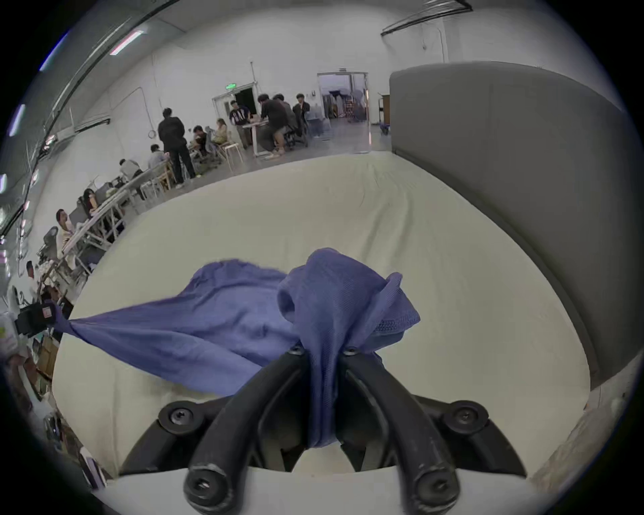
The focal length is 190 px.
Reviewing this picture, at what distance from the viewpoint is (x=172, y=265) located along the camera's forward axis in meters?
0.476

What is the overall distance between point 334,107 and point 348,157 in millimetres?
6198

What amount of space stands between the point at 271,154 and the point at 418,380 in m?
4.060

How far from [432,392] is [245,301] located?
34.2 centimetres

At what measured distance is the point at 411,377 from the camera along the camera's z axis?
0.712 feet

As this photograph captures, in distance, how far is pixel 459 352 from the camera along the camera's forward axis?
22.3 cm

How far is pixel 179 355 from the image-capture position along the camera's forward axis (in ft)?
0.781

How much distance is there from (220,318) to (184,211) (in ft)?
2.574

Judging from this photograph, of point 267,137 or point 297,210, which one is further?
point 267,137

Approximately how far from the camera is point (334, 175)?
786mm

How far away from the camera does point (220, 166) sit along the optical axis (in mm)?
3785

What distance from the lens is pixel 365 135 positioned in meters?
4.292

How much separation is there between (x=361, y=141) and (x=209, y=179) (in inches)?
130.17

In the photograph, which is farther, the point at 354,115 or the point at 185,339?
the point at 354,115

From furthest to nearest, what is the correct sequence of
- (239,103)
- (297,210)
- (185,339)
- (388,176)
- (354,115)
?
1. (354,115)
2. (239,103)
3. (388,176)
4. (297,210)
5. (185,339)

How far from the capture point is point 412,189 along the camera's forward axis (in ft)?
2.008

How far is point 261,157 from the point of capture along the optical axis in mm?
3570

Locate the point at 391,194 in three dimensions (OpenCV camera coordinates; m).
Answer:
(0.236, -0.214, 0.597)

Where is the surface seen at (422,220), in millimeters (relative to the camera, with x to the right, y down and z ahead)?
(275, -102, 472)

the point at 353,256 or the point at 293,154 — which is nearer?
the point at 353,256

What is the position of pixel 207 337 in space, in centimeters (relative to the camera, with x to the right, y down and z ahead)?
(-20.3, 14.1, 27.9)

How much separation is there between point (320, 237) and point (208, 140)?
15.008 ft

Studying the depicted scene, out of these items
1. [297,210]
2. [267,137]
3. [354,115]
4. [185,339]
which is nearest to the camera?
[185,339]
